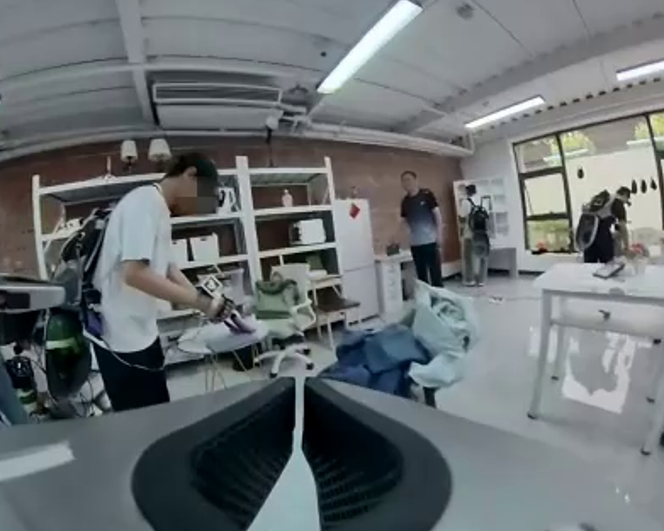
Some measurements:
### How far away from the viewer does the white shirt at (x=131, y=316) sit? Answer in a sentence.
The white shirt at (x=131, y=316) has a depth from the camera of 76.5 centimetres.

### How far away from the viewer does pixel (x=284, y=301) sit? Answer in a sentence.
Pixel (x=284, y=301) has a depth from the camera of 228.6 centimetres.

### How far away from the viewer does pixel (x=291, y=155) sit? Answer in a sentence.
Pixel (x=291, y=155) has a depth from the camera of 334.2 centimetres.

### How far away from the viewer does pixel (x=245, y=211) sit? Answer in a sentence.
Pixel (x=245, y=211) has a depth from the camera of 238.1 centimetres.

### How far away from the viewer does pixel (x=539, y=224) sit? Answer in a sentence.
Pixel (x=539, y=224) has a depth from the camera of 454.2 centimetres.

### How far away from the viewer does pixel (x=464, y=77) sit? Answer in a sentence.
Pixel (x=464, y=77) has a depth from the camera of 267.7 centimetres.

